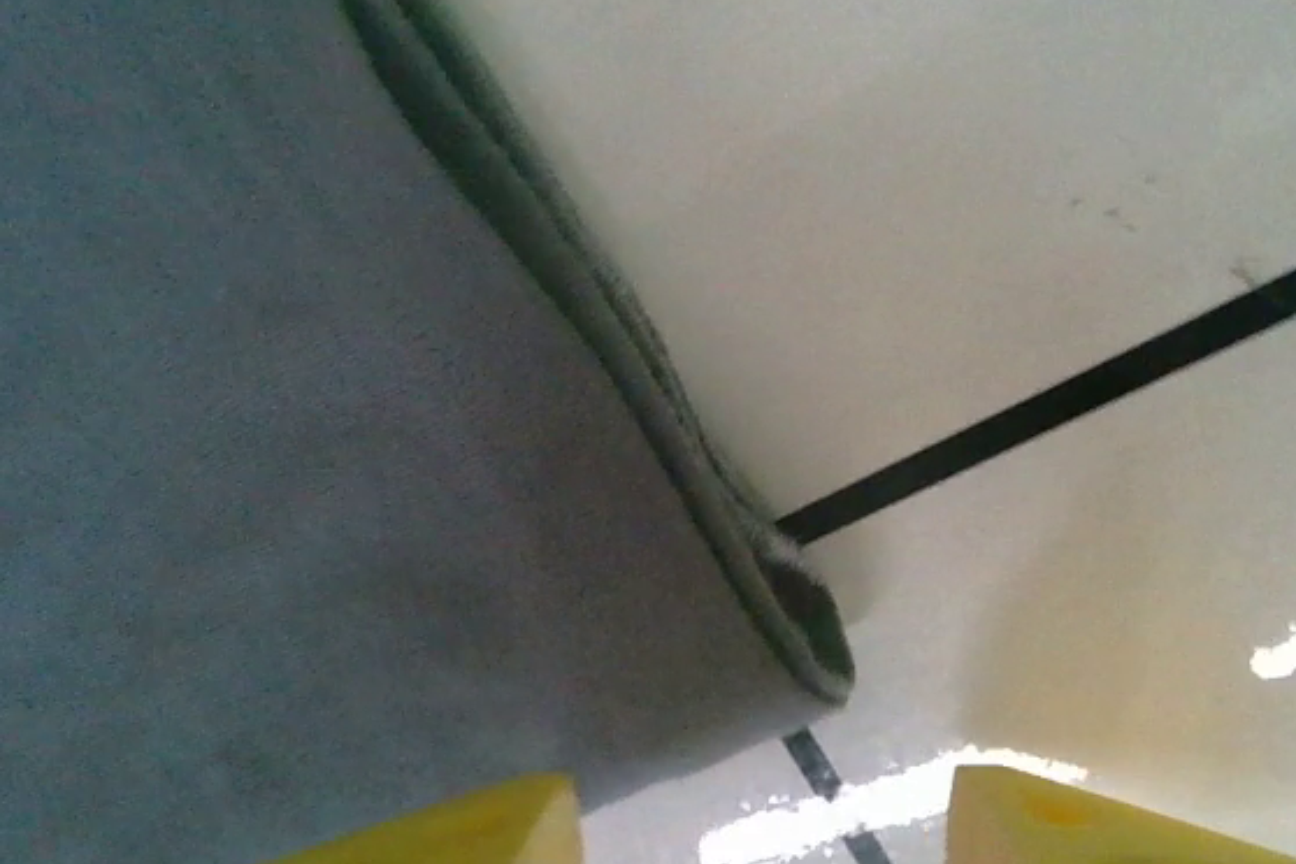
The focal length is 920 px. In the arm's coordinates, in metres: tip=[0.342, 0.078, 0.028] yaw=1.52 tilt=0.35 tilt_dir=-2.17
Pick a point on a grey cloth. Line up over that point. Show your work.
Grey cloth: at (379, 533)
Going straight down, the gripper lands at: (798, 743)
Error right in the image ≈ -0.052 m
Error up in the image ≈ 0.022 m
Image right, in the arm's axes = (cos(yaw), sin(yaw)) = (cos(1.52), sin(1.52)) = (0.051, 0.999)
Image up, in the arm's axes = (-sin(yaw), cos(yaw)) = (-0.999, 0.051)
Move = error right · image right + error up · image up = -0.052 · (0.051, 0.999) + 0.022 · (-0.999, 0.051) = (-0.025, -0.051) m
New position = tip + move = (0.342, 0.078) + (-0.025, -0.051) = (0.317, 0.027) m
Length of the move = √((-0.025)² + (-0.051)²) = 0.057 m
Lined up before the move (within 0.02 m)? 0.057 ≥ 0.02, so no
